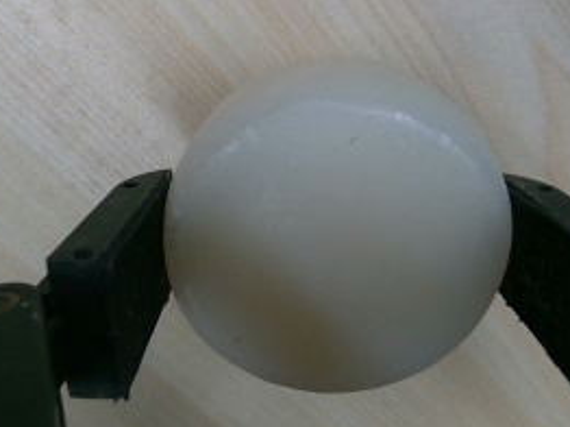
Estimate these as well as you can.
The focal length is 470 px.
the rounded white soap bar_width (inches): 2.4
